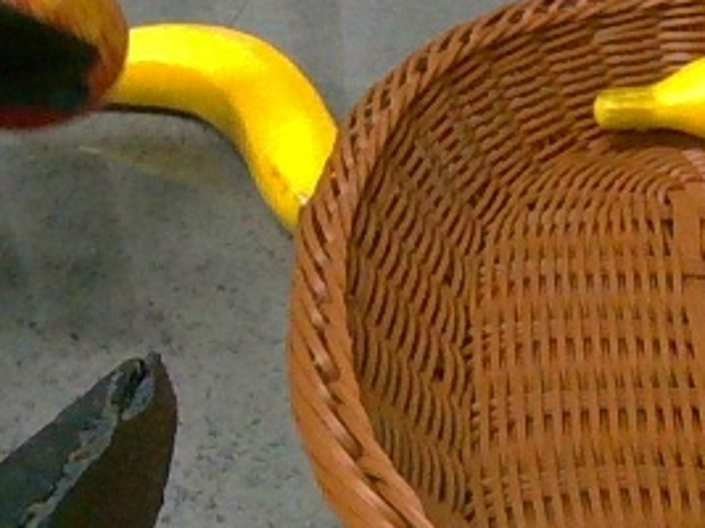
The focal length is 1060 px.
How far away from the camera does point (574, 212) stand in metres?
0.374

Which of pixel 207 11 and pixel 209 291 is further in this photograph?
pixel 207 11

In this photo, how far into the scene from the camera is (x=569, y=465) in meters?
0.282

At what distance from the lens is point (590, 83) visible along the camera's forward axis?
0.403 m

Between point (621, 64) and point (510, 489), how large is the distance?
0.646ft

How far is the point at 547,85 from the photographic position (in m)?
0.397

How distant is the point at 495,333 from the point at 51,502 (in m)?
0.253

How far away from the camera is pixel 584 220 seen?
0.369 metres

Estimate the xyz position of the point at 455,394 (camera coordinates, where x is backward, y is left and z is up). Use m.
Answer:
(-0.302, -0.030, -0.037)

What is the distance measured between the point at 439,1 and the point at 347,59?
0.283 feet

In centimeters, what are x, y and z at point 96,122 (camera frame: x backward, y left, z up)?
(-47.1, 11.1, 6.2)

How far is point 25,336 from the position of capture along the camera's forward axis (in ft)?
1.178

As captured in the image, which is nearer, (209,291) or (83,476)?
(83,476)

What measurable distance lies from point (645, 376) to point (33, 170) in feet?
0.867

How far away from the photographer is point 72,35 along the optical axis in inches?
13.83

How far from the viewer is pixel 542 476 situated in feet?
0.921

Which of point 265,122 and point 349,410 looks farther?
point 265,122

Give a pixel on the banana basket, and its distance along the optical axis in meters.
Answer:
(328, 291), 0.263 meters
